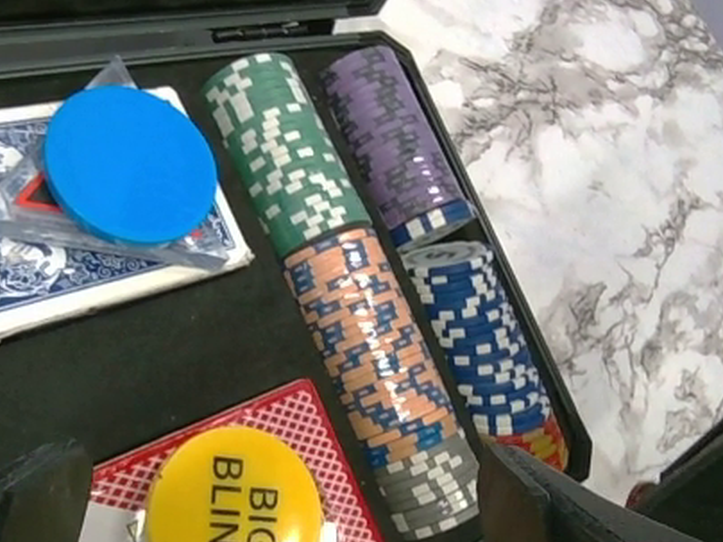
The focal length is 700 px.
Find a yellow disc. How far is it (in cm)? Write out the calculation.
Location: (231, 533)
Edges: (147, 519), (323, 519)
Size in pixels = 323 - 147 = 176 px
Physical size ≈ 5.0 cm
Distance = focal length × physical size / size in pixels = 700 × 5.0 / 176 = 19.9 cm
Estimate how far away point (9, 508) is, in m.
0.111
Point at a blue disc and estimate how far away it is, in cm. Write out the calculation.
Location: (129, 163)
Edges: (43, 151), (218, 180)
Size in pixels = √((218 - 43)² + (180 - 151)²) = 177 px
Physical size ≈ 5.0 cm
Distance = focal length × physical size / size in pixels = 700 × 5.0 / 177 = 19.8 cm
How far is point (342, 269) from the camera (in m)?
0.235
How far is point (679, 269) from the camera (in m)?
0.456
